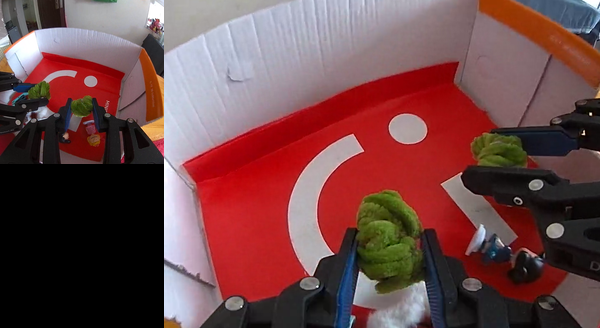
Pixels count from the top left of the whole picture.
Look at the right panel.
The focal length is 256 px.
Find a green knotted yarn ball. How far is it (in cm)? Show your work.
Pixel: (388, 243)
Opposite edges: (358, 242), (417, 241)
Size in pixels = sqrt((417 - 358)^2 + (242 - 241)^2) = 59 px
Physical size: about 2.5 cm
Depth = focal length * physical size / size in pixels = 256 * 2.5 / 59 = 10.8 cm
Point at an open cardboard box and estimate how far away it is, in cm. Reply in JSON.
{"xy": [323, 40], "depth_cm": 15.3}
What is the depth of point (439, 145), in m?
0.203
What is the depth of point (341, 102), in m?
0.195
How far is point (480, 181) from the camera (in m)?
0.130
